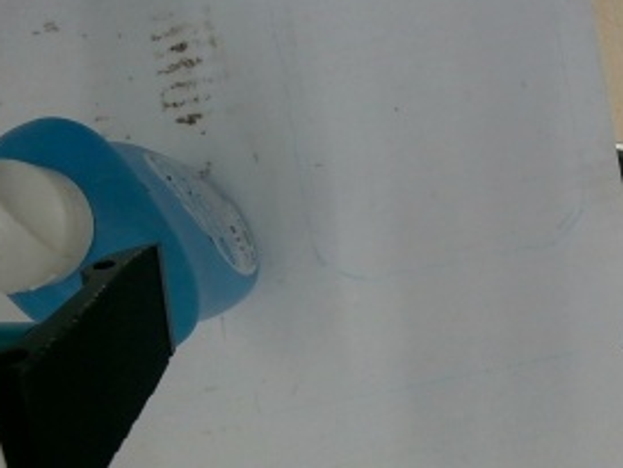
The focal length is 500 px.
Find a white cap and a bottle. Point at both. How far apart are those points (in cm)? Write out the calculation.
White cap: at (3, 208), depth ~ 11.6 cm
Bottle: at (67, 197), depth ~ 13.1 cm
Gap in the image plane ~ 0.8 cm
Depth gap = 13.1 - 11.6 = 1.5 cm
Distance = sqrt(gap in the image plane**2 + depth gap**2) = sqrt(0.8**2 + 1.5**2) = 1.7 cm
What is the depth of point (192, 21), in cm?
31.0
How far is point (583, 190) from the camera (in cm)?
31.7
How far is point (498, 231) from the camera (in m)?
0.315
